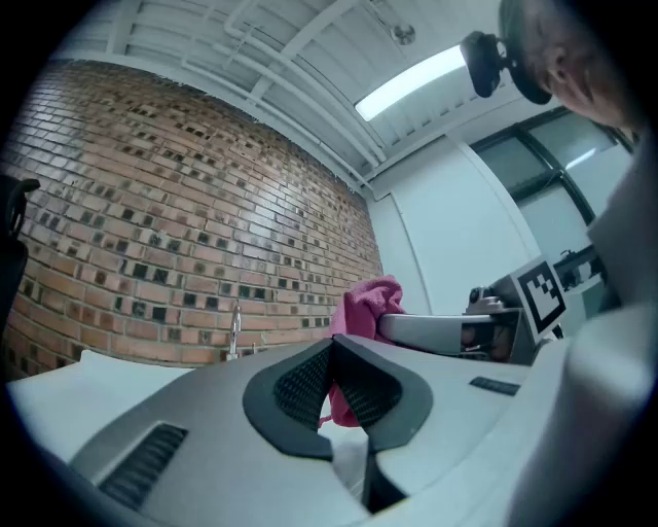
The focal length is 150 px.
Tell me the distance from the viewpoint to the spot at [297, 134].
127 cm

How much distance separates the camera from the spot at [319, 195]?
121 cm

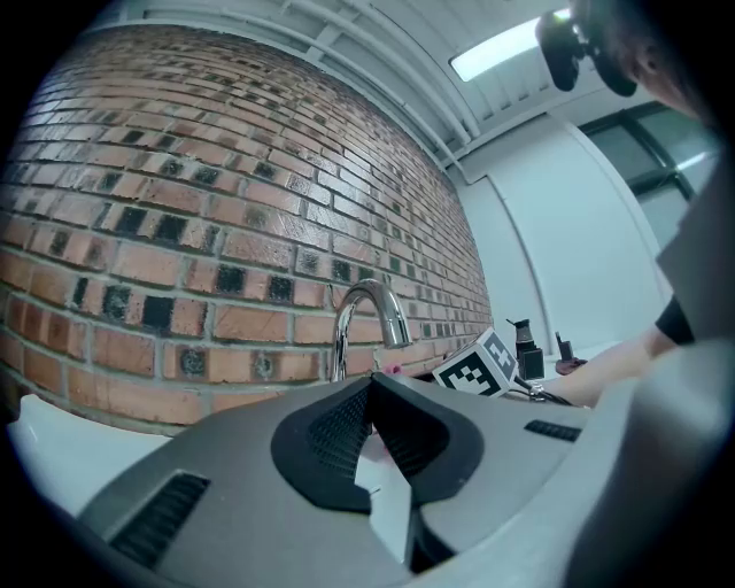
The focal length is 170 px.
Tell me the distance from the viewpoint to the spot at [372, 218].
47 cm

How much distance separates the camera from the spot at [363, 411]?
9 cm

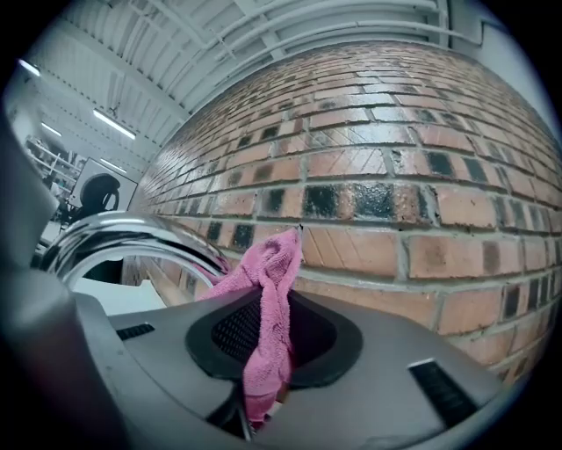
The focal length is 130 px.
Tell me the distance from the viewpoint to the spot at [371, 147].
15 cm

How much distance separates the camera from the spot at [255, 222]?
21 cm

